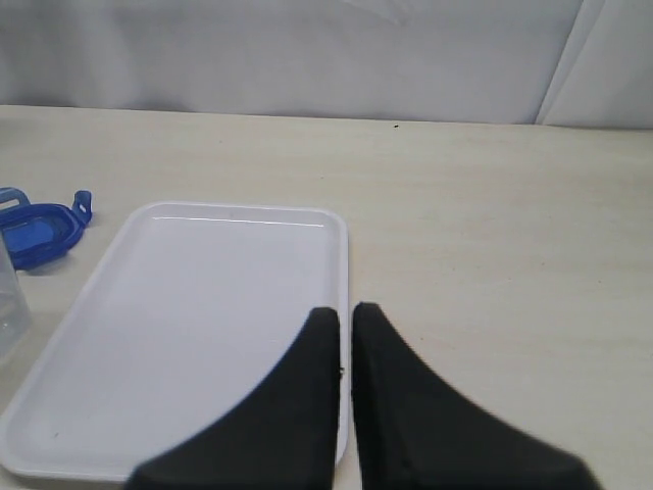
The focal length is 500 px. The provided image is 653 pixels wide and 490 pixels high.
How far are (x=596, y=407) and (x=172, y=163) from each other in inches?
18.20

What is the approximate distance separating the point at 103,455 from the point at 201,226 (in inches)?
8.79

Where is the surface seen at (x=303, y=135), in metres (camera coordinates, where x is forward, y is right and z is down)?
(0.644, -0.028, -0.116)

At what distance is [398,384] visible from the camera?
0.259 feet

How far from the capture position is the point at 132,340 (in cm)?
35.4

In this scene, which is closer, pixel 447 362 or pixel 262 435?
pixel 262 435

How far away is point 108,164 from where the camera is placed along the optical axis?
56.3 cm

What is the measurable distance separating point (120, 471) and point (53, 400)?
0.07 m

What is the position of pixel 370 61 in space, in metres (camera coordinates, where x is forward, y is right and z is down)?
(0.632, 0.057, -0.205)

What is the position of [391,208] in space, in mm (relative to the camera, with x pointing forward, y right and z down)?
(505, 66, -17)

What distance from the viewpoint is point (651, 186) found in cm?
55.8

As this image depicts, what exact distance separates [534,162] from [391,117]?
7.57 inches

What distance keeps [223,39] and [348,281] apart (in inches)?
15.28

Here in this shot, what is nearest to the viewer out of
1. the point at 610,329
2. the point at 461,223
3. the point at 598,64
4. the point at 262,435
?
the point at 262,435

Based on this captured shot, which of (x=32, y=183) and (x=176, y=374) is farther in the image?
(x=32, y=183)

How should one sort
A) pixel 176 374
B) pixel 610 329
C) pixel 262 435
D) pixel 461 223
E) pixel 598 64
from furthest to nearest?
pixel 598 64
pixel 461 223
pixel 610 329
pixel 176 374
pixel 262 435

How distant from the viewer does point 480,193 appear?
21.06 inches

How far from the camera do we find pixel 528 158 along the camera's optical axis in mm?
606

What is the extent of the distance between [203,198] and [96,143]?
0.625ft

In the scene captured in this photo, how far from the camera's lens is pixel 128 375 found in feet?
1.08

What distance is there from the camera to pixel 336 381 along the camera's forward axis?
9.4 cm

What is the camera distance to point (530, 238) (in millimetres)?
471
